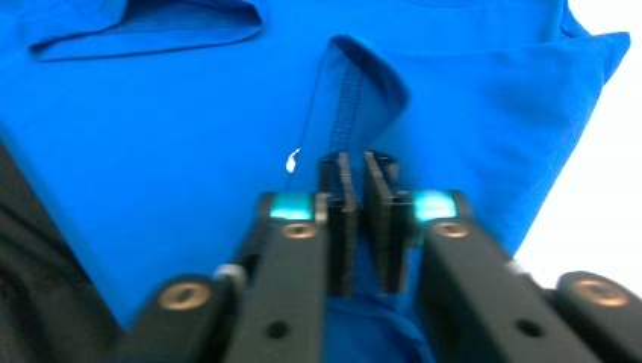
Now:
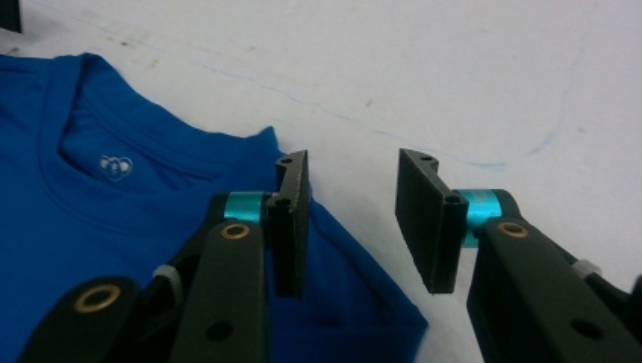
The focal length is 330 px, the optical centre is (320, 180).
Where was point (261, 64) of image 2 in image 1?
out of view
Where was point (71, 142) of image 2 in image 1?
out of view
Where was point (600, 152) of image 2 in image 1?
out of view
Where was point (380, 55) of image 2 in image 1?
out of view
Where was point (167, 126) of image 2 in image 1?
out of view
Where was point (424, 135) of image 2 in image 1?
out of view
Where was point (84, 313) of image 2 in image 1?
on the gripper
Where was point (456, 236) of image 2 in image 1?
on the gripper
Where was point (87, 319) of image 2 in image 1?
on the gripper
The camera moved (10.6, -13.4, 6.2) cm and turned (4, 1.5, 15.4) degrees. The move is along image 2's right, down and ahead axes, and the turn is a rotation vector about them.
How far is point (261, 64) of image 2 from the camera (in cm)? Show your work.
In image 1: out of view, so can't triangulate
Estimated depth ≈ 17.3 cm
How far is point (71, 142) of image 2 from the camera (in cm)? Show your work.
In image 1: out of view, so can't triangulate
Estimated depth ≈ 15.6 cm
